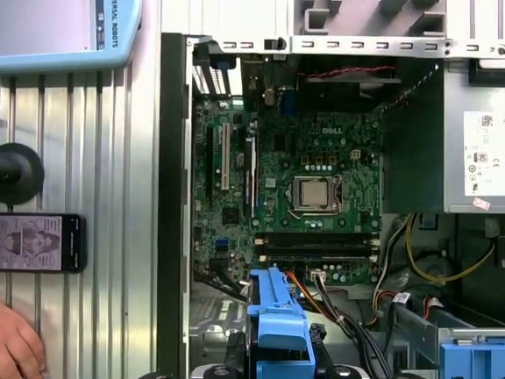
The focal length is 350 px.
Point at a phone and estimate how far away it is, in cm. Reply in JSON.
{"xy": [19, 242], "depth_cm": 45.5}
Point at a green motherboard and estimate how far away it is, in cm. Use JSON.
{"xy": [313, 187], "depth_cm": 45.0}
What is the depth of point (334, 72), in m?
0.311
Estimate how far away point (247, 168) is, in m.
0.386
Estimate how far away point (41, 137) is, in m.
0.469
